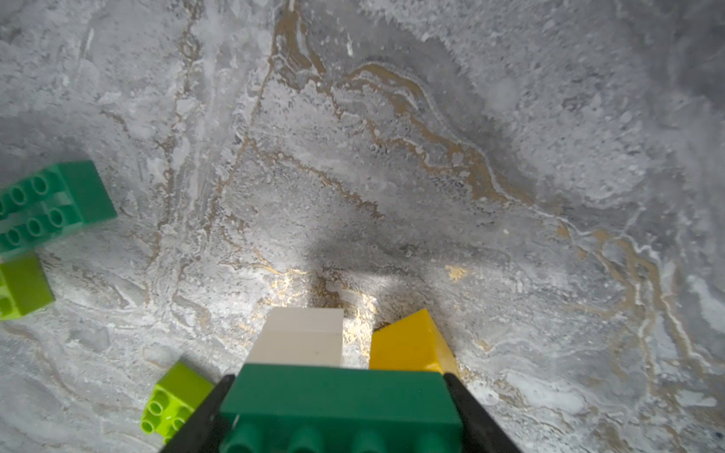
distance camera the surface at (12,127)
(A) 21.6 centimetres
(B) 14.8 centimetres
(B)
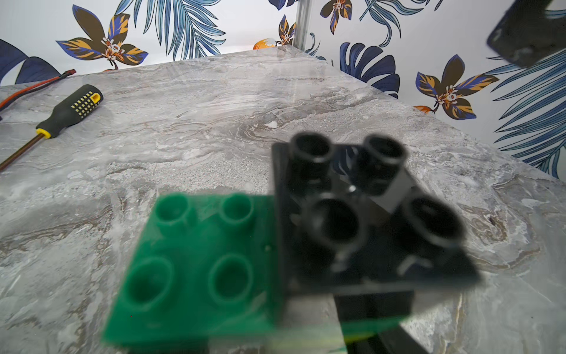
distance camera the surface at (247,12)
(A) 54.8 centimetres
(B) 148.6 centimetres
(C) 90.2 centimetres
(A)
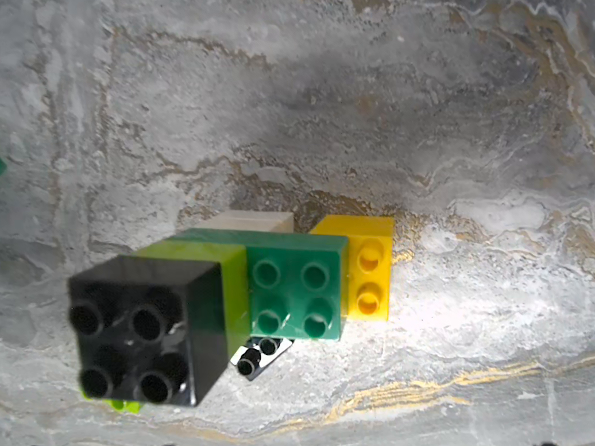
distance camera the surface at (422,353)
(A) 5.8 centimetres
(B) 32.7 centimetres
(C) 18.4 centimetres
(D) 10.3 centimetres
(C)
